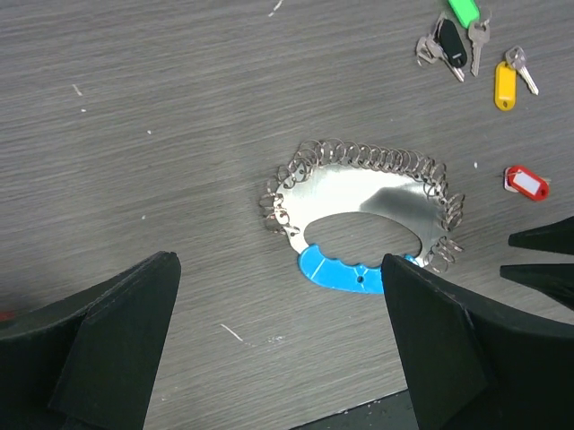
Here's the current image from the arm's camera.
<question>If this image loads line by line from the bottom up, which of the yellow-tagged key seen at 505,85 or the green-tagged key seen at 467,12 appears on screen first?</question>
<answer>the yellow-tagged key</answer>
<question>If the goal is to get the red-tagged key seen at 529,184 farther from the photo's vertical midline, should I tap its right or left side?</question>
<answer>left</answer>
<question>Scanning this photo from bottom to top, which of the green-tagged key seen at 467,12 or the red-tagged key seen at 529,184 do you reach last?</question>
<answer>the green-tagged key</answer>
